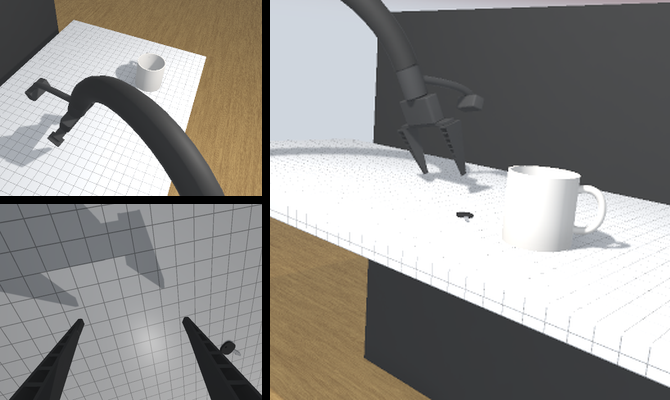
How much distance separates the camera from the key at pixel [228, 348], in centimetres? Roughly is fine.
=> 20
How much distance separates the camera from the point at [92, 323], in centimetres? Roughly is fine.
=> 15
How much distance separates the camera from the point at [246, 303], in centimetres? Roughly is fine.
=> 18
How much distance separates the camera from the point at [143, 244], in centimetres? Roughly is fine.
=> 13
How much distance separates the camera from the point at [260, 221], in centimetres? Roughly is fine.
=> 14
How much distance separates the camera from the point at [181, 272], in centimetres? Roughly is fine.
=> 15
